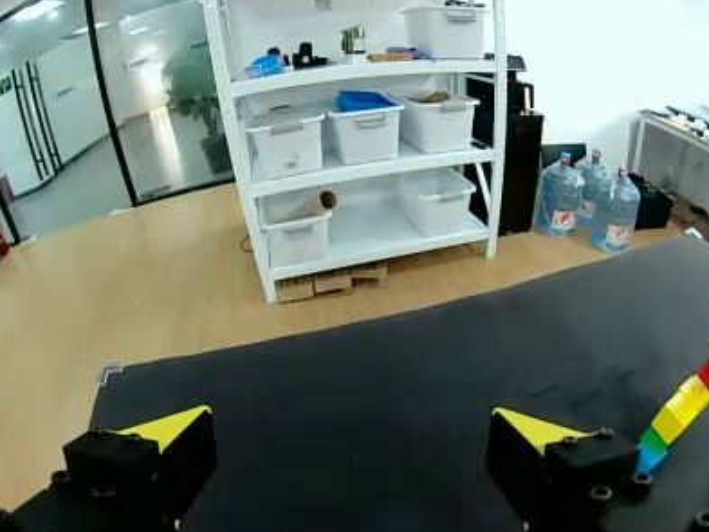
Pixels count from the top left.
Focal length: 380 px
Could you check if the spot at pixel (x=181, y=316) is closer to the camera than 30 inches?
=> no
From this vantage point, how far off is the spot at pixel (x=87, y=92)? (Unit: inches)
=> 86.3 inches
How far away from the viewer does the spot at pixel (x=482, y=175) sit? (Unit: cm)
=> 173.0 centimeters
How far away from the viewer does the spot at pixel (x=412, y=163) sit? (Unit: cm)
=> 149.2 centimeters
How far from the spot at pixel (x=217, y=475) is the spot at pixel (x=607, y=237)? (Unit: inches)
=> 82.3 inches
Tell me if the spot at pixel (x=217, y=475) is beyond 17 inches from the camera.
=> no
